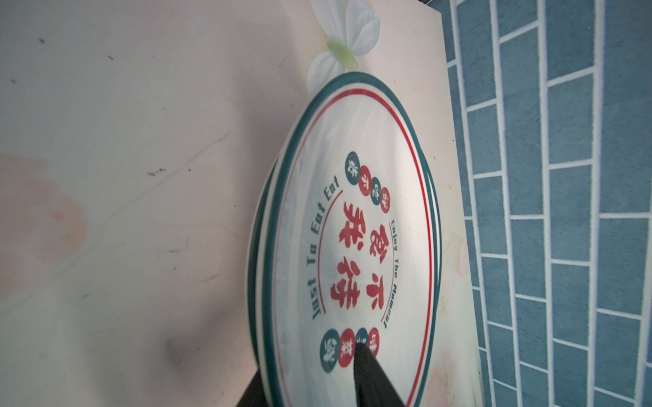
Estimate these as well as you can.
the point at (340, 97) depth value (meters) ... 0.121
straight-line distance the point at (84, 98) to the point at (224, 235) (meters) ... 0.065
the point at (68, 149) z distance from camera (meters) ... 0.075
